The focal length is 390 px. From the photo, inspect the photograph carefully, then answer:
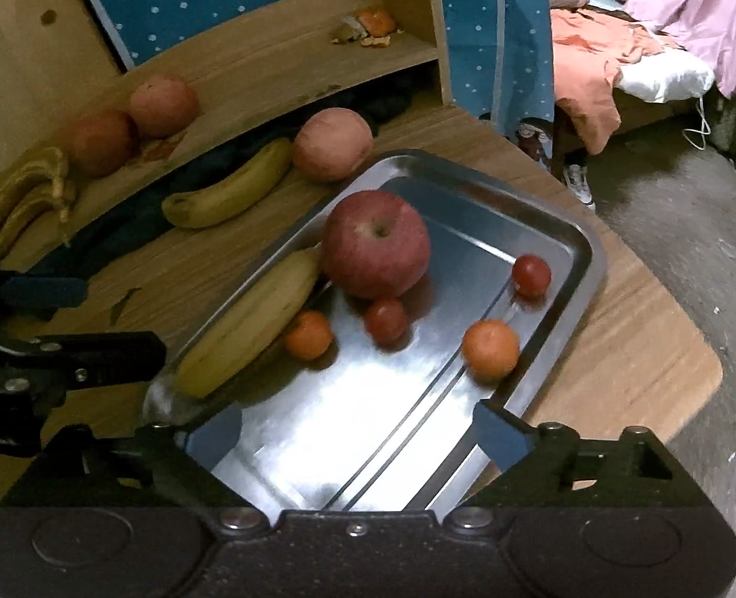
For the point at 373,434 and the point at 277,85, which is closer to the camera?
the point at 373,434

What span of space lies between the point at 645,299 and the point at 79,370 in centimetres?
29.9

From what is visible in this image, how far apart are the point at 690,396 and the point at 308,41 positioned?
0.46m

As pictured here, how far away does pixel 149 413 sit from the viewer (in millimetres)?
230

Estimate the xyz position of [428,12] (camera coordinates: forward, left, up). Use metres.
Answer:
(0.294, -0.058, 0.268)

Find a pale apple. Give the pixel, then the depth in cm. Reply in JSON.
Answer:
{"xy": [333, 145], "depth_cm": 28.4}

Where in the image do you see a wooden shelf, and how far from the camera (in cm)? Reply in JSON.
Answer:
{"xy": [269, 69], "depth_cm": 35.4}

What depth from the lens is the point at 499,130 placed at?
0.53 m

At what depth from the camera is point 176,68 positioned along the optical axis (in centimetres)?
31.7

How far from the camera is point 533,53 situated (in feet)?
1.32

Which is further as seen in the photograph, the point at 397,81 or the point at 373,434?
the point at 397,81

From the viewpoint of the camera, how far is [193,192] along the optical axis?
32.3 cm

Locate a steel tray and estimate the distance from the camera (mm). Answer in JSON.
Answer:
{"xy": [584, 242], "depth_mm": 234}

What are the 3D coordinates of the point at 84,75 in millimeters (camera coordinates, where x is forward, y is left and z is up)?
(279, 292, 236)

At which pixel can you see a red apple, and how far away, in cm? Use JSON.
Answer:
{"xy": [377, 245], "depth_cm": 21.9}

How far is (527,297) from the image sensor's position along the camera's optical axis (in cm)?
23.4

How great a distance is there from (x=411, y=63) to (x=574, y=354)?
291 millimetres

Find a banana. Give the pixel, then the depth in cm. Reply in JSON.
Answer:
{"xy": [253, 326], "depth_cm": 21.1}

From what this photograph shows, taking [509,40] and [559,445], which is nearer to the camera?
[559,445]

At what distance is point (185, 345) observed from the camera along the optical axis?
250mm

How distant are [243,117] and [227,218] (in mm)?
92

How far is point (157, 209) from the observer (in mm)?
326
